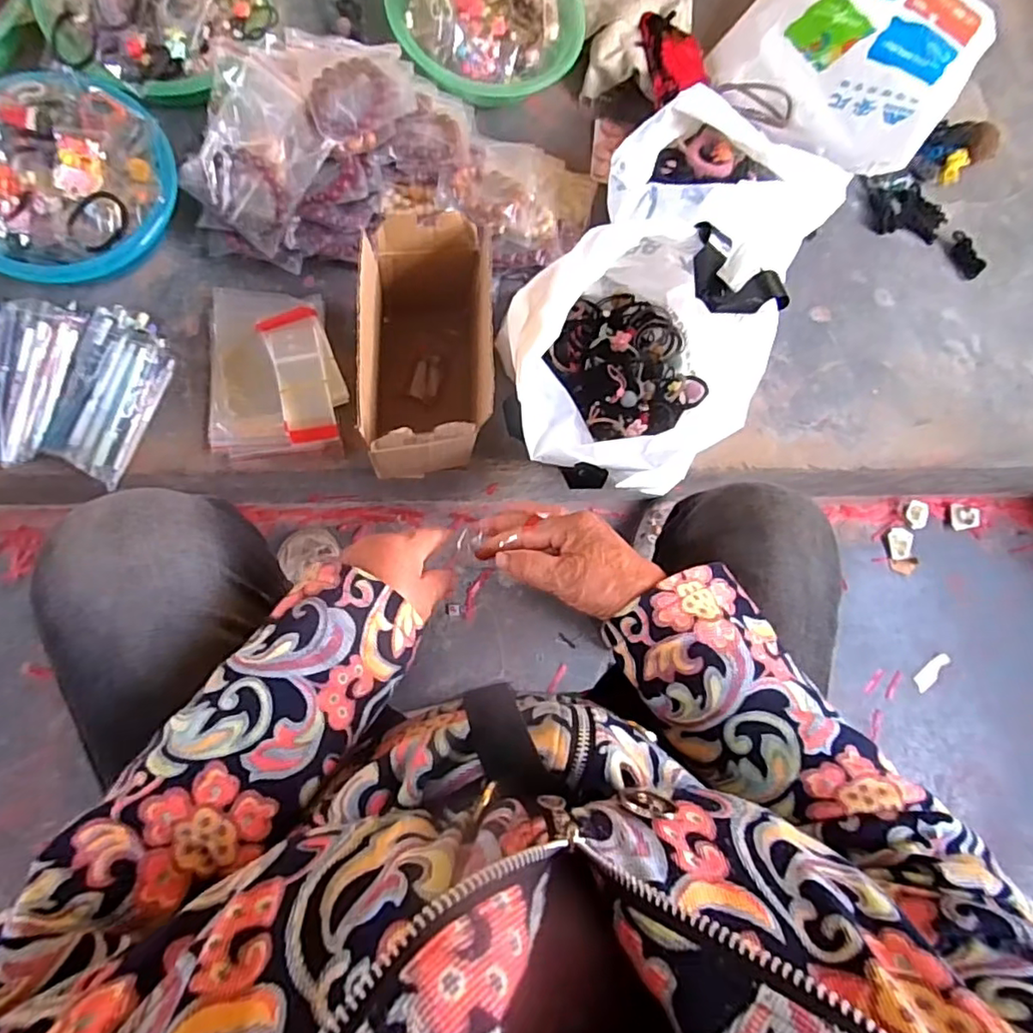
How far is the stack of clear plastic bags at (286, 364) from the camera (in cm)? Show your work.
Endpoints: (273, 292), (273, 456)
True span ≈ 18.4 cm
Span in pixels = 456 - 292 = 164 px
Focal length ≈ 590 px
Distance = focal length * true span / span in pixels = 590 * 18.4 / 164 = 66.2 cm
